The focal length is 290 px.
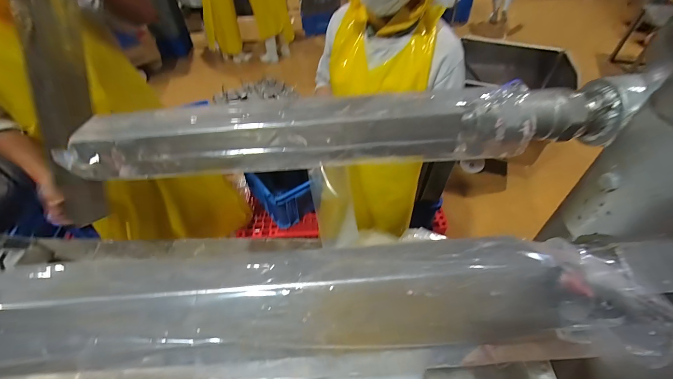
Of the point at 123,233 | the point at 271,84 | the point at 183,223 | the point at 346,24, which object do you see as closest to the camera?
the point at 346,24

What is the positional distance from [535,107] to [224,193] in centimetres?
134.6

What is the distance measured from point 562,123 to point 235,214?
1462 millimetres

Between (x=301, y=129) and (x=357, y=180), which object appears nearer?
(x=301, y=129)

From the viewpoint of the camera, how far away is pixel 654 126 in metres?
0.35

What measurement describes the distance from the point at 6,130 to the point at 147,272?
97.5cm

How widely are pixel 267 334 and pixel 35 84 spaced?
0.92 m

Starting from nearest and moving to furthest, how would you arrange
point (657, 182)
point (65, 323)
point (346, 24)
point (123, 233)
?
1. point (65, 323)
2. point (657, 182)
3. point (346, 24)
4. point (123, 233)

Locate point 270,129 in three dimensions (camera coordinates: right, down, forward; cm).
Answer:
(-10.0, -9.0, 44.6)

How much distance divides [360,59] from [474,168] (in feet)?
5.39

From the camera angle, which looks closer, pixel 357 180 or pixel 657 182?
pixel 657 182

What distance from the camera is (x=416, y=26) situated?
70.7 cm

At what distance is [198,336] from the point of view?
26.4 centimetres

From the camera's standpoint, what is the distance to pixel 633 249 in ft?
0.90

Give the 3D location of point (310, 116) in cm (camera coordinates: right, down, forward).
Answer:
(-4.0, -11.3, 45.5)

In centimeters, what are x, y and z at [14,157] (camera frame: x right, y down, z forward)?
(-97.9, -9.8, 89.5)

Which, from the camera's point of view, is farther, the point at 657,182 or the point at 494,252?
the point at 657,182

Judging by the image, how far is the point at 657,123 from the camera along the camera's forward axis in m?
0.35

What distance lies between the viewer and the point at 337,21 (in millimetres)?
835

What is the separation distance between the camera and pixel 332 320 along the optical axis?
0.26m

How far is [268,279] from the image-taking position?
27.4 centimetres

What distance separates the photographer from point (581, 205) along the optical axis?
1.498 ft

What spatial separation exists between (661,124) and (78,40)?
45.27 inches
